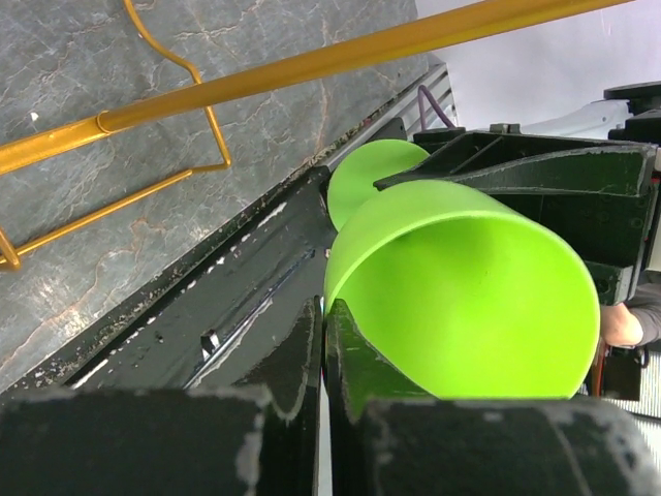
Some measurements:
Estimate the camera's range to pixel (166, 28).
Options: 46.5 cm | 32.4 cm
32.4 cm
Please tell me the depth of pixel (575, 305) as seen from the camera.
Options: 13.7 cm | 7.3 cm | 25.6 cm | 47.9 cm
13.7 cm
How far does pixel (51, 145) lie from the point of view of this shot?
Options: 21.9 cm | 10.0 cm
21.9 cm
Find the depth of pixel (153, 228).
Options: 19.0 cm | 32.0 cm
32.0 cm
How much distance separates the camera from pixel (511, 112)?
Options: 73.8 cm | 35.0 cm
73.8 cm
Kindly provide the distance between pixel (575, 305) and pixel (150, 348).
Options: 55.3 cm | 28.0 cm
28.0 cm
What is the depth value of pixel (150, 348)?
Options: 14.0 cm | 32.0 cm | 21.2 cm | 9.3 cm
32.0 cm
